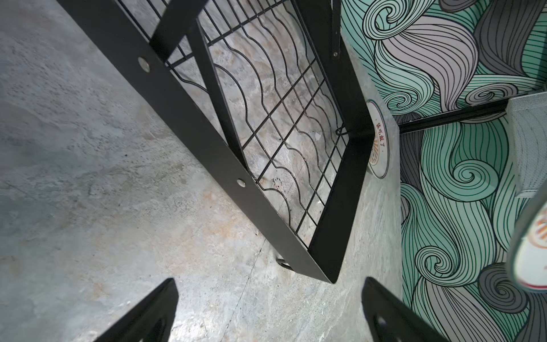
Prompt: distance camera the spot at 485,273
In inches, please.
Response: Maybe 22.4 in.

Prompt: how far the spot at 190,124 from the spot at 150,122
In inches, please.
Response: The distance is about 2.1 in.

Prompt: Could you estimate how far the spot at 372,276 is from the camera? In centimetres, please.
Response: The camera is 47.2 cm from the spot at 372,276.

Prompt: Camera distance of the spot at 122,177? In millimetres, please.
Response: Somewhere near 151 mm.

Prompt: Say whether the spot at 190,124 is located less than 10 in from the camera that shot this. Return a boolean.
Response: True

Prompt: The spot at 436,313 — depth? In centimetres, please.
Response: Close to 61.2 cm.

